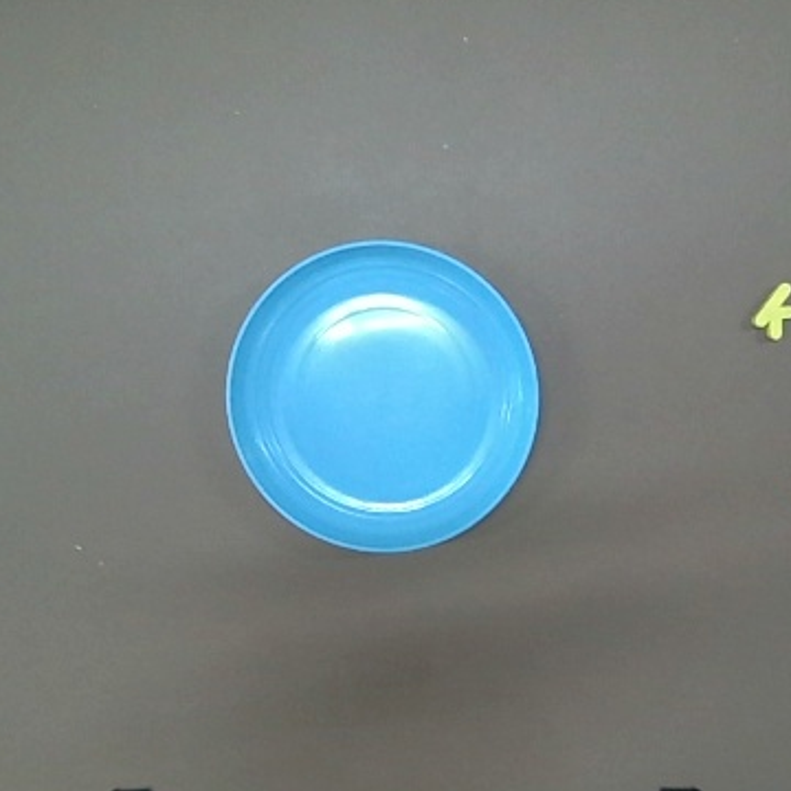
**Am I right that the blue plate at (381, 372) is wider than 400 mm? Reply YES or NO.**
NO

